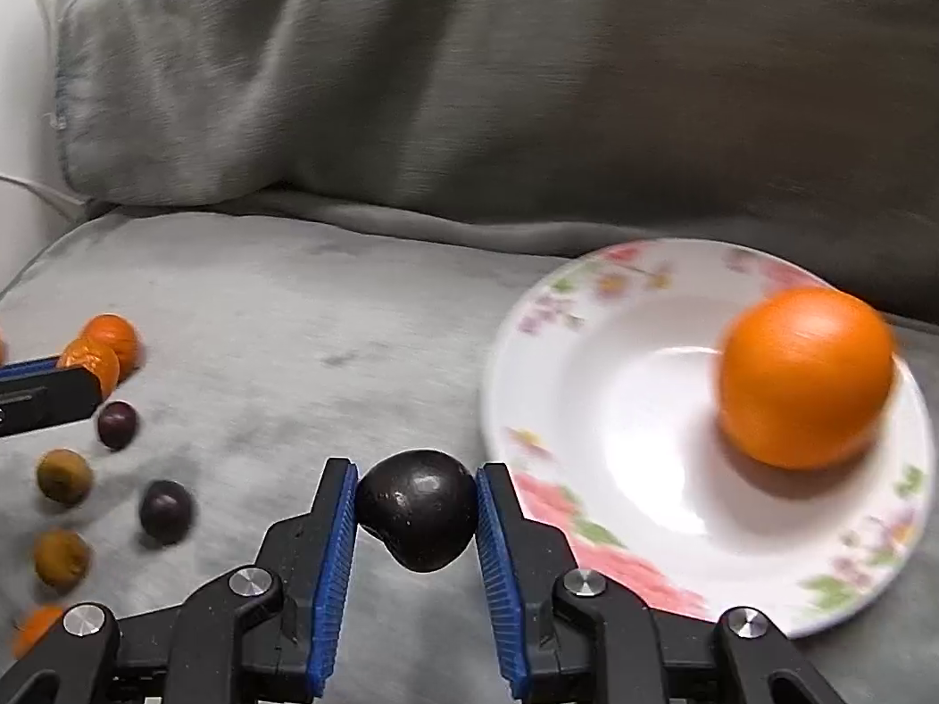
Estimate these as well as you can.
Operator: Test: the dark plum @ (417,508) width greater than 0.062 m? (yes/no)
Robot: No.
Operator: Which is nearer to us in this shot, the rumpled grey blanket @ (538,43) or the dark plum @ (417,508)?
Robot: dark plum
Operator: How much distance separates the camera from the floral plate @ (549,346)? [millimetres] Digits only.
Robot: 211
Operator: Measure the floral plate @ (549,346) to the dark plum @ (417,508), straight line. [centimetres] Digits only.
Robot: 11.8
